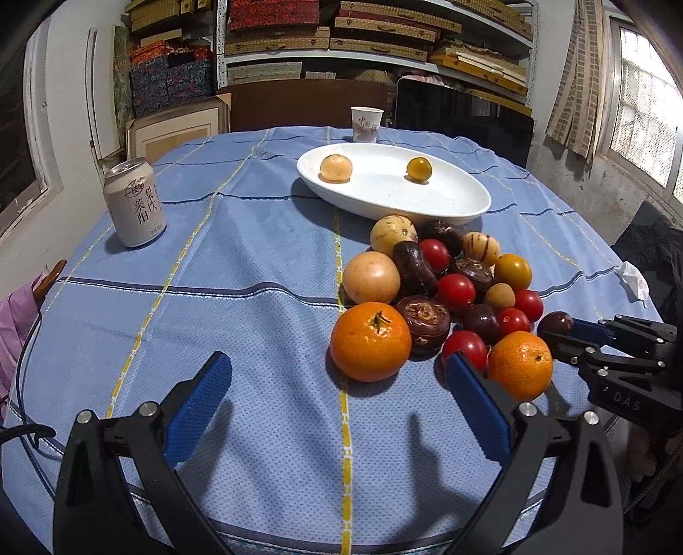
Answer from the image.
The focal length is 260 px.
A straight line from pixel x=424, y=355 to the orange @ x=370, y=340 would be 5.6 centimetres long.
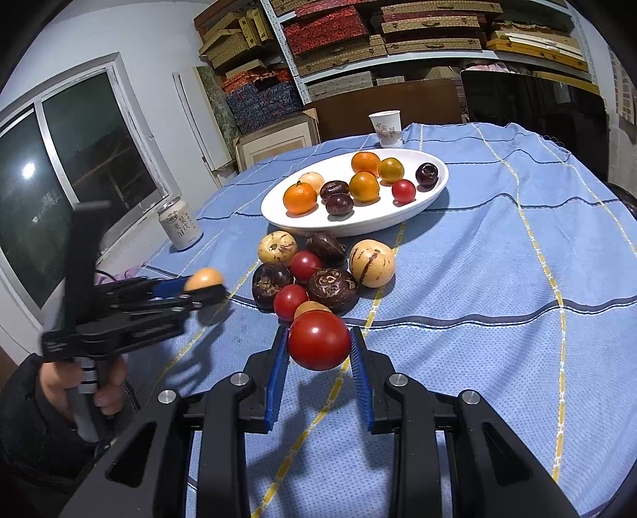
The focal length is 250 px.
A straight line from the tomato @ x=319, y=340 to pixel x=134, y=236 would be 141.7 centimetres long.
